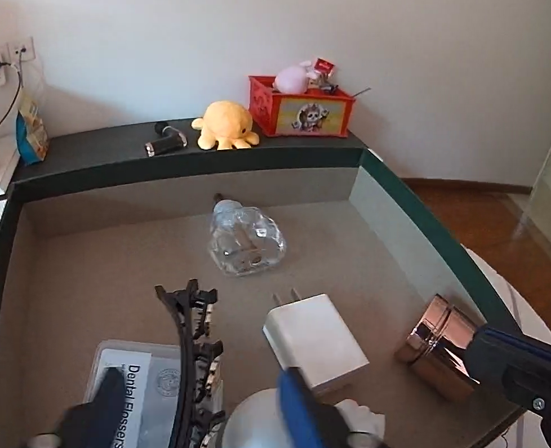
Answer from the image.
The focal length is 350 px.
Depth of the surface at (423, 331) from the viewer?
A) 3.1 inches
B) 6.8 inches
Answer: B) 6.8 inches
When you look at this photo, can you tell me which of the two, the surface at (168, 79) or the surface at (395, 143), is positioned farther away from the camera that took it?
A) the surface at (168, 79)
B) the surface at (395, 143)
Answer: B) the surface at (395, 143)
Estimate, in the real 3D scene, the distance from the surface at (5, 86) to the surface at (431, 433).
A) 51.5 inches
B) 106.4 inches
Answer: A) 51.5 inches
Depth order question: does the surface at (425, 362) come after the surface at (5, 86) going away from the camera?
A) Yes
B) No
Answer: B) No
Which is nearer to us in this shot, the surface at (18, 25) or the surface at (431, 433)?
A) the surface at (18, 25)
B) the surface at (431, 433)
Answer: B) the surface at (431, 433)
